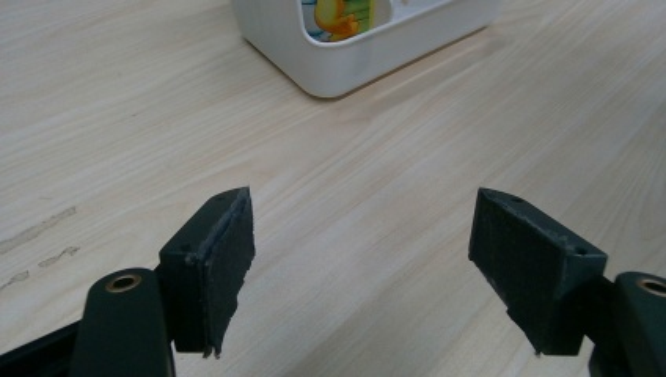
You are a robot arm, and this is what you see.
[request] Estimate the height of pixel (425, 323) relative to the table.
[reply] 0 millimeters
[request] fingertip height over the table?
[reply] 73 millimeters
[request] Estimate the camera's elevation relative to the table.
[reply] 169 millimeters
